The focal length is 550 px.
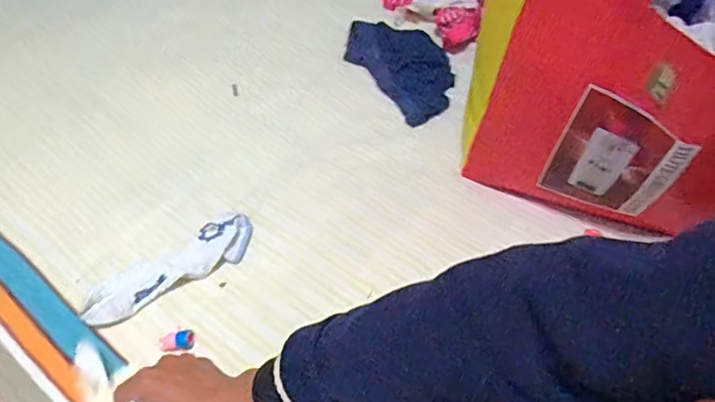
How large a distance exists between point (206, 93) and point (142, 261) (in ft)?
0.891

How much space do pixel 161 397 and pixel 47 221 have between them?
297mm

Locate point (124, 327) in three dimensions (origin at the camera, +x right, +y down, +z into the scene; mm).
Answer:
(-237, 129, 560)

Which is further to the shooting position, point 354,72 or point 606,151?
point 354,72

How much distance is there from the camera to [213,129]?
2.389 ft

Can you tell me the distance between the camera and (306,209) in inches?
25.51

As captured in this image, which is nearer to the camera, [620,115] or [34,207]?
[620,115]

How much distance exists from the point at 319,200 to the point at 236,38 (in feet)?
1.044

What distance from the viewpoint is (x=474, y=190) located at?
26.78 inches

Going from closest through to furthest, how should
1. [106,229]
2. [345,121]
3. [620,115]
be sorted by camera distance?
[620,115] → [106,229] → [345,121]

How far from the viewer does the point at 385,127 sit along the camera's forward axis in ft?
2.416

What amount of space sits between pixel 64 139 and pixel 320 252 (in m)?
0.371

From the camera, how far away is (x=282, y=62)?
2.653ft

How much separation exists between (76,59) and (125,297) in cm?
41.5

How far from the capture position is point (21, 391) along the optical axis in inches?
20.35

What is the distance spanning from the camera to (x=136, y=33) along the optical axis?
81.3cm

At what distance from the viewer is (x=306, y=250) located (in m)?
0.614

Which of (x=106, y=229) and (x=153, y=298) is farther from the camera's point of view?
(x=106, y=229)

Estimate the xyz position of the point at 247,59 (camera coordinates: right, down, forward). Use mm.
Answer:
(-159, -204, 800)

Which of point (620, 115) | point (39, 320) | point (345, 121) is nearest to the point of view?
point (620, 115)

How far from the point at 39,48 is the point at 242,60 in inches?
12.09

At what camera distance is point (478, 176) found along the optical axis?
2.249 ft

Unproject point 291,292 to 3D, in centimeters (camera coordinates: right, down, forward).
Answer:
(-7.1, 9.7, 58.5)
